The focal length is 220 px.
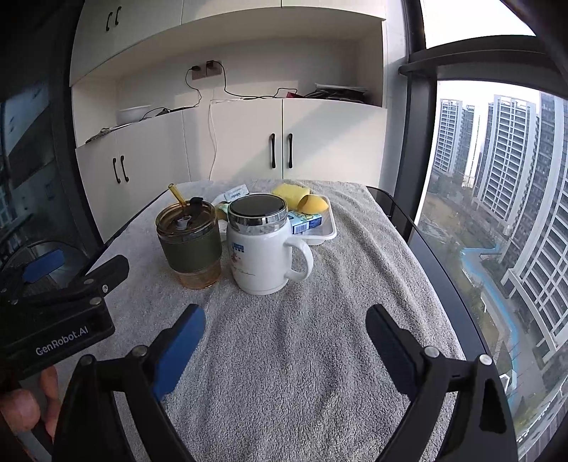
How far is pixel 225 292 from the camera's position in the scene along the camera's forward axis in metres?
0.30

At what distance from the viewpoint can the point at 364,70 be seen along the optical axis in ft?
2.31

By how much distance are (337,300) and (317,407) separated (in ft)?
0.49

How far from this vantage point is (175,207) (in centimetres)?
29.4

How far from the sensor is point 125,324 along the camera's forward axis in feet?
0.79

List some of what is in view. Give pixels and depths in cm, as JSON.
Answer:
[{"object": "blue-and-white packet", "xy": [307, 221], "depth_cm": 42.1}, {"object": "towel-covered table", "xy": [320, 355], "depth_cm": 22.3}, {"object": "white tray", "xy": [328, 233], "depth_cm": 39.4}]

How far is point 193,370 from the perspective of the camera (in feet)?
0.66

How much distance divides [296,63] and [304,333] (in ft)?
3.96

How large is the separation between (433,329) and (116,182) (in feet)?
4.12

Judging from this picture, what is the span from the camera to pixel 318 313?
0.27 m

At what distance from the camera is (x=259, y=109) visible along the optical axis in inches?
25.58

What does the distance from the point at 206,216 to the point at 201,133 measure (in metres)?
0.61

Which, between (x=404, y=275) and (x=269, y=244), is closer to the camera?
(x=269, y=244)

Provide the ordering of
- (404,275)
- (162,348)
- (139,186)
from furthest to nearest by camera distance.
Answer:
(139,186) → (404,275) → (162,348)

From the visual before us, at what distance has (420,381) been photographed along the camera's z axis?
5.6cm

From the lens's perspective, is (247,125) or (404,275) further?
(247,125)

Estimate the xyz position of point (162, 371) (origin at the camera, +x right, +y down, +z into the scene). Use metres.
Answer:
(-0.047, 0.048, 0.064)

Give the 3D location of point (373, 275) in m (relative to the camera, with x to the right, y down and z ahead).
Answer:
(0.144, 0.047, 0.329)
